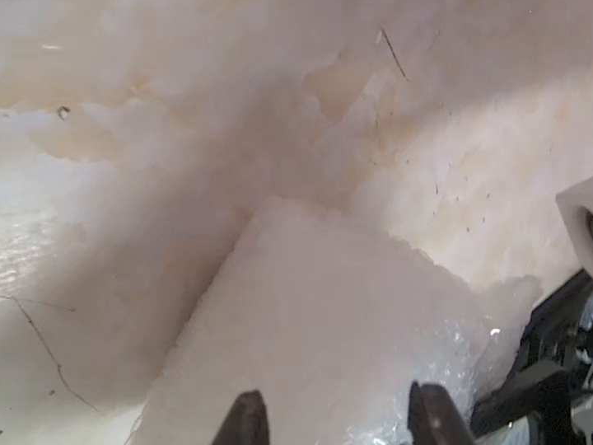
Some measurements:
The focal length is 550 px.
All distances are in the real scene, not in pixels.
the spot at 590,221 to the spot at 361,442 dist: 99 millimeters.
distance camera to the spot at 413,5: 256 millimeters.
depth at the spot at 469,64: 301 millimeters.
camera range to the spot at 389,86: 265 millimeters.
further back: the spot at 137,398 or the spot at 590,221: The spot at 137,398.
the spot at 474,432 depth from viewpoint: 225 millimeters.
